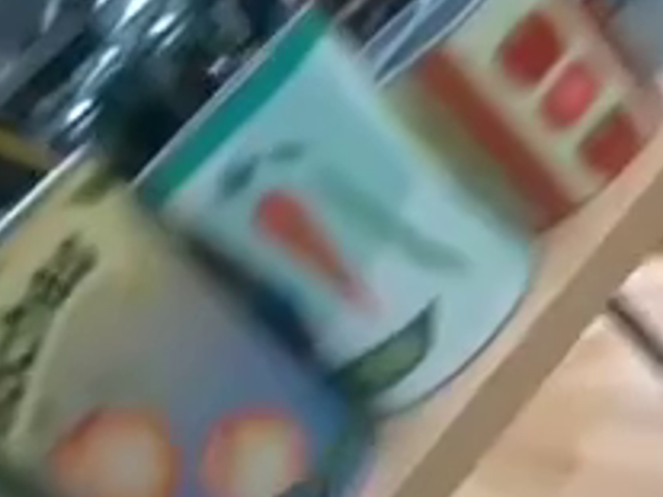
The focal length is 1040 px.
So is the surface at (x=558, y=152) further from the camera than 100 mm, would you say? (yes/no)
Yes
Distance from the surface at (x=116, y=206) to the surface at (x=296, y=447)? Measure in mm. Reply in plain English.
The distance is about 68 mm.
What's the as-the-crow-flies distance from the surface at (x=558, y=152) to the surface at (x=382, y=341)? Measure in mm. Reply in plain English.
Close to 70 mm.
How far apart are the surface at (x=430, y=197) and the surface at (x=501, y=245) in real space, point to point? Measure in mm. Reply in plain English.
Looks like 23 mm.
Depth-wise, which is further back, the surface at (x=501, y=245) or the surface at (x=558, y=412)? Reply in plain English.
I'd go with the surface at (x=558, y=412).
